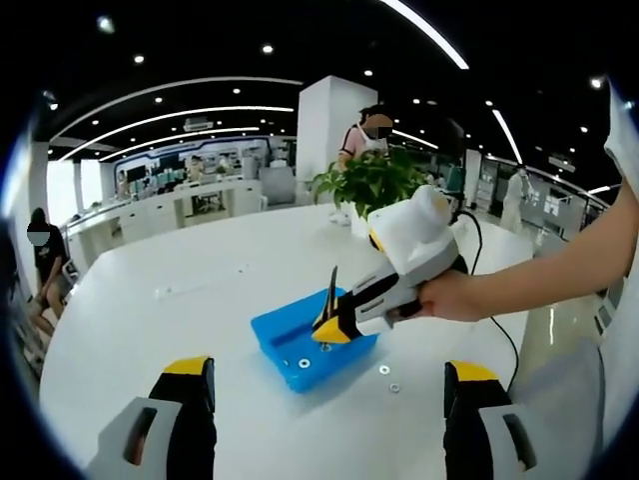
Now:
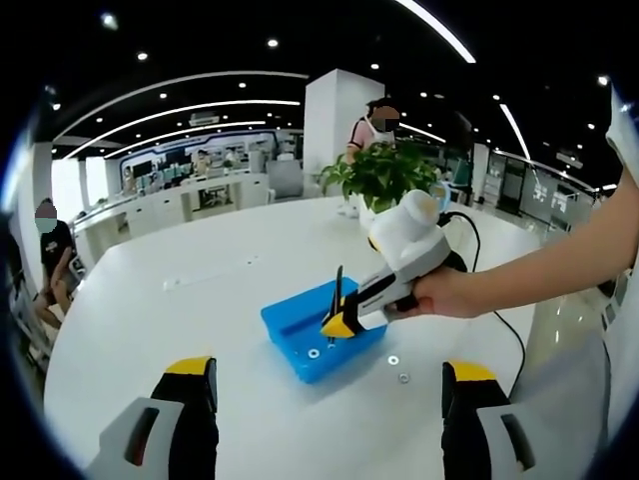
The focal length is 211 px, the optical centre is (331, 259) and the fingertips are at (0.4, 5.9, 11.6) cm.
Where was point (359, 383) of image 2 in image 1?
[351, 393]
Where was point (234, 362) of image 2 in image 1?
[225, 371]
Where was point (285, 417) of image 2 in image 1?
[277, 427]
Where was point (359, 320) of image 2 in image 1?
[358, 326]
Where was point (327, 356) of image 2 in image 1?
[318, 366]
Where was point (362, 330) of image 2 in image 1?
[359, 336]
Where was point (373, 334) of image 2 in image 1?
[366, 342]
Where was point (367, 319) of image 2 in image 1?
[366, 325]
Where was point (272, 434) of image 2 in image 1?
[264, 443]
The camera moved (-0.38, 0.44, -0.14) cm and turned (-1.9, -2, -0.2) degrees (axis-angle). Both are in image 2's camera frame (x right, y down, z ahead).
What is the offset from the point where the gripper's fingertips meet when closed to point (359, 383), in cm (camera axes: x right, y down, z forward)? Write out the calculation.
Same point in image 1: (351, 393)
Lens distortion: too large to triangulate
Depth ≈ 24.6 cm
Right of the camera ≈ 3.8 cm
Down from the camera ≈ 16.6 cm
Offset = (right, down, depth) − fingertips = (3.8, 16.6, 24.6) − (0.4, 5.9, 11.6) = (3.4, 10.7, 13.0) cm
Between the fingers? no
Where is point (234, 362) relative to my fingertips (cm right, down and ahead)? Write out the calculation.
Same point in image 1: (225, 371)
Lens distortion: too large to triangulate
Depth ≈ 26.2 cm
Right of the camera ≈ -14.4 cm
Down from the camera ≈ 15.2 cm
Offset = (right, down, depth) − fingertips = (-14.4, 15.2, 26.2) − (0.4, 5.9, 11.6) = (-14.8, 9.3, 14.6) cm
Between the fingers? no
